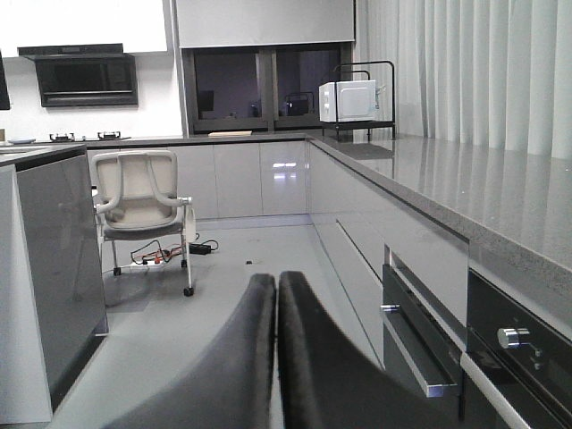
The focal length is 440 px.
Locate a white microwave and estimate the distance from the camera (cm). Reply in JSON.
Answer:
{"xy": [349, 100], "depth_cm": 265.9}

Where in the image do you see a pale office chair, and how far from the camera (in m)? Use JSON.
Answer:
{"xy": [141, 201], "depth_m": 2.469}

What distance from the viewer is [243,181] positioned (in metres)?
3.76

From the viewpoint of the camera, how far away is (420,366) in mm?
1100

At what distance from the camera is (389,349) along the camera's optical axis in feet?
4.79

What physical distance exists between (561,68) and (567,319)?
1225mm

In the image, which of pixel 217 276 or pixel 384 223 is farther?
pixel 217 276

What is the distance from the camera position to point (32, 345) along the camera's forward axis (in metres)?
1.50

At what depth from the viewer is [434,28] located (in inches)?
96.08

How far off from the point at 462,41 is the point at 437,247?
1.52m

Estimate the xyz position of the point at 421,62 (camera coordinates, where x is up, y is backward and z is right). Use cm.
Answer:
(79.3, -268.1, 88.0)

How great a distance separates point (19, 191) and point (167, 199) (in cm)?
105.6

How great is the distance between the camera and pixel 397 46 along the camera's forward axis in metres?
3.10

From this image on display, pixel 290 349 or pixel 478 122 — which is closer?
pixel 290 349

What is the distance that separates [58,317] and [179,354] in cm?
53.0

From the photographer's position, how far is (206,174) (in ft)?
12.24

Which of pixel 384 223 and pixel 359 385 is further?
pixel 384 223

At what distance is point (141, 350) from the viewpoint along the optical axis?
197.3cm

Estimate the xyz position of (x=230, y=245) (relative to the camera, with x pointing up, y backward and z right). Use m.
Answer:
(-0.408, -3.475, -0.357)
